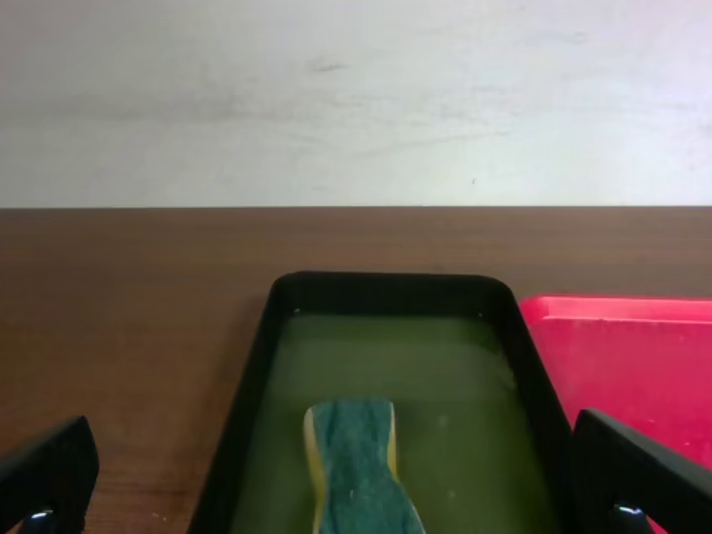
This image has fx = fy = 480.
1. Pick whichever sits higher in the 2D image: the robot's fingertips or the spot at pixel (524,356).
The spot at pixel (524,356) is higher in the 2D image.
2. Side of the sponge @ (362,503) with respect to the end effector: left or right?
My answer: right.
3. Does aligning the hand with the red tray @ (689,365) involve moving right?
Yes
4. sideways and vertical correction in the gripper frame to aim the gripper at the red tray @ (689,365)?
Move 10.2in right and 5.8in down.
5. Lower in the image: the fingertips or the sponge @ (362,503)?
In the image, the sponge @ (362,503) appears lower than the fingertips.
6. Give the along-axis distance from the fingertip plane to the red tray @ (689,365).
Estimated 8.4in.
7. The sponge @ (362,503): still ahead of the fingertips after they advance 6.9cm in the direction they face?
Yes
